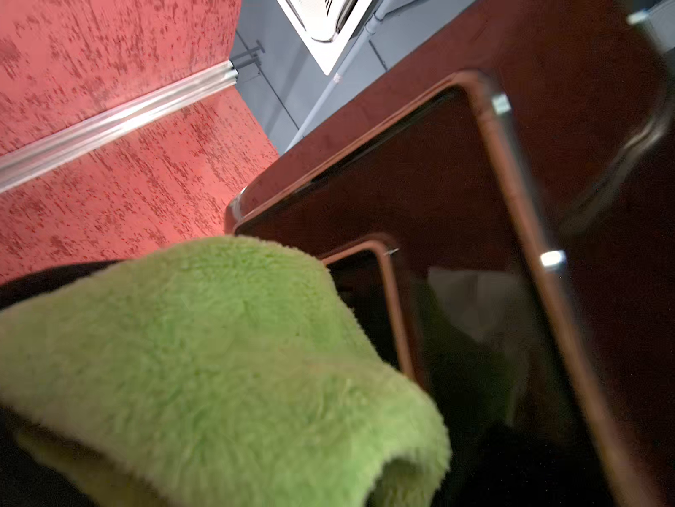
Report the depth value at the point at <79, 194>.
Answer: About 50.6 cm.
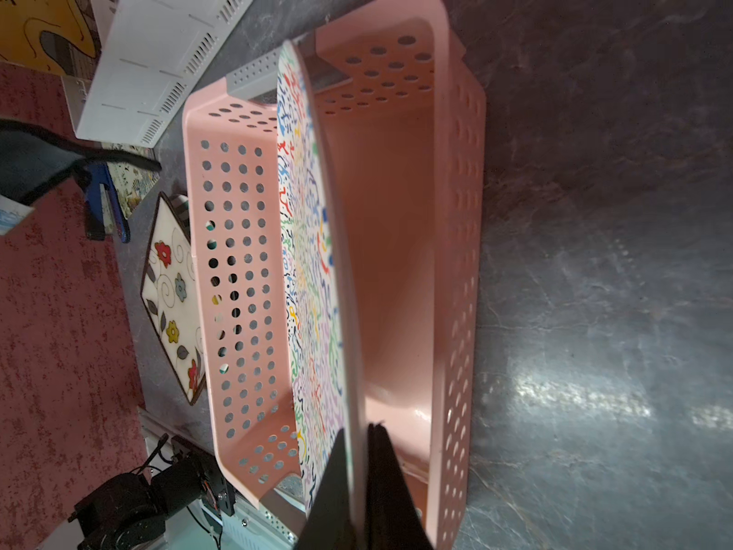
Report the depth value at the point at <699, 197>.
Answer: About 13.7 cm.
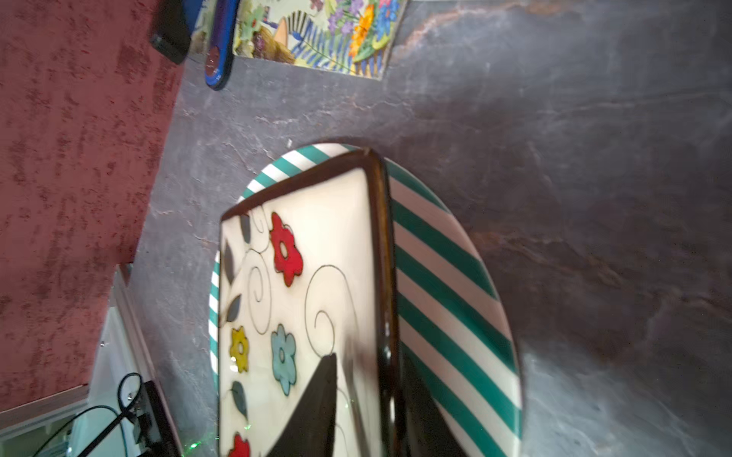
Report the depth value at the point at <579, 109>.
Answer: About 10.5 cm.
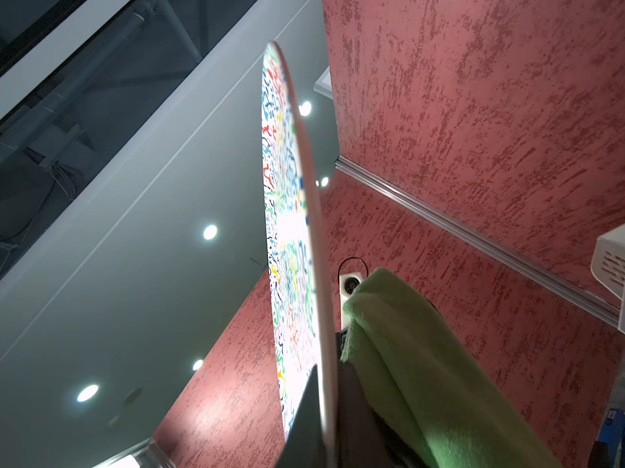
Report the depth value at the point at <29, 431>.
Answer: About 189.0 cm.
